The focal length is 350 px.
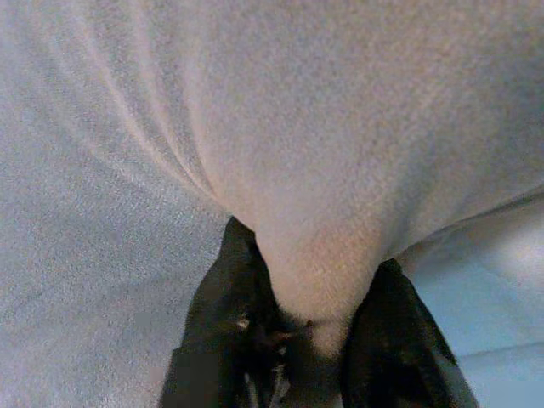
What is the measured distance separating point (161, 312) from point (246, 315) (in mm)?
53

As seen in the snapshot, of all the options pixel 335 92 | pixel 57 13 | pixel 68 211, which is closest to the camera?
pixel 335 92

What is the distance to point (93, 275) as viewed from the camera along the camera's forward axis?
4.22 inches

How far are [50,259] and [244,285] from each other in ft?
0.267

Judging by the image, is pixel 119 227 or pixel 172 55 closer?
pixel 172 55

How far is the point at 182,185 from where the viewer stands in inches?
3.74

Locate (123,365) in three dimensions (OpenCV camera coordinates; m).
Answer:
(-0.042, 0.047, 0.099)

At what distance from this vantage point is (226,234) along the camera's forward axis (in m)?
0.071

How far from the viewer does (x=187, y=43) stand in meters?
0.060

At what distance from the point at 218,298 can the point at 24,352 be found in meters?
0.089

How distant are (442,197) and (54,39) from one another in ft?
0.334

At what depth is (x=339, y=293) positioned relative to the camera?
0.061m

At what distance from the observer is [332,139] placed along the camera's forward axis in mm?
54

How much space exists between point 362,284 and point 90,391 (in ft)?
0.284

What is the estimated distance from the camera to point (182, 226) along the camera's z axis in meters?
0.101

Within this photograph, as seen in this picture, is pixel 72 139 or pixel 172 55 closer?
pixel 172 55

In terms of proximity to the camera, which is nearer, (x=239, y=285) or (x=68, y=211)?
(x=239, y=285)

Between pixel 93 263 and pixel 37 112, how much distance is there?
0.049 m

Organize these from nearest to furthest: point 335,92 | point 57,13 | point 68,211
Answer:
point 335,92 → point 57,13 → point 68,211

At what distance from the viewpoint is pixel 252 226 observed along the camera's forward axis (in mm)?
68

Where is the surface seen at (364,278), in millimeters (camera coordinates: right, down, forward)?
(17, 14, 61)

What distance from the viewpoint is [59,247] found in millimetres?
109

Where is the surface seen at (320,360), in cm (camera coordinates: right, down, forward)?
(1.0, 3.1, 6.7)
